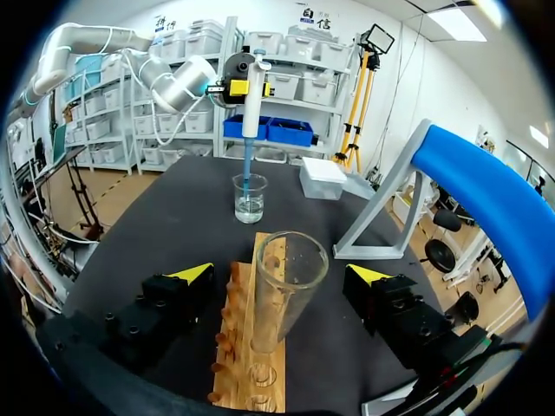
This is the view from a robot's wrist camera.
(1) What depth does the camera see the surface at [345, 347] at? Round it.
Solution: 7 in.
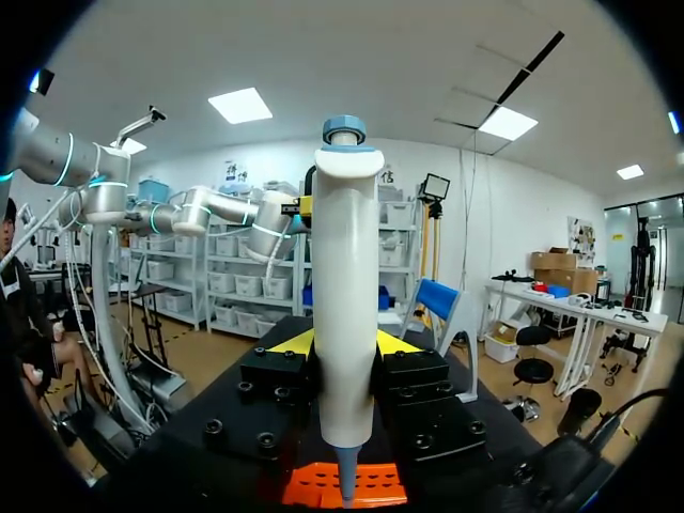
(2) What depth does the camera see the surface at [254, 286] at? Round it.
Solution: 90 in.
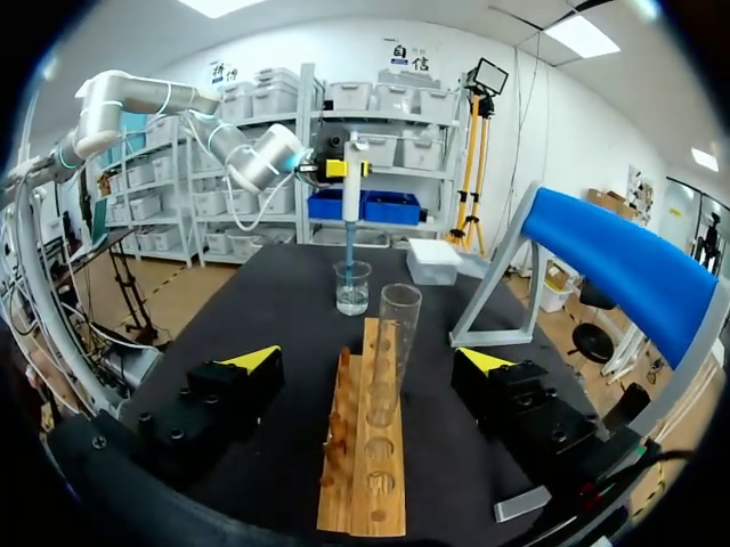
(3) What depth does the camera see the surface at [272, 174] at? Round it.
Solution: 20 in.
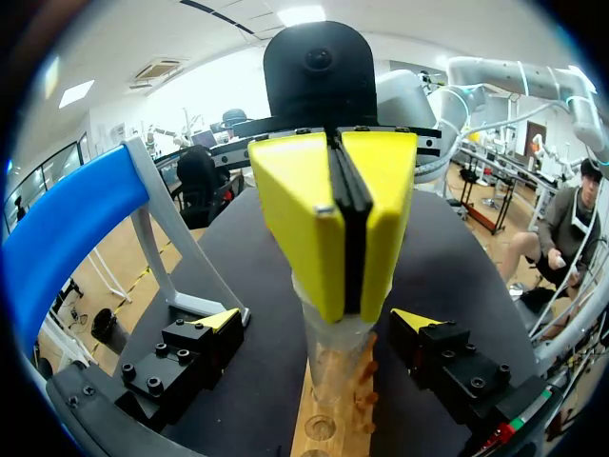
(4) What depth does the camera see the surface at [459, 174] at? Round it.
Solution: 127 in.
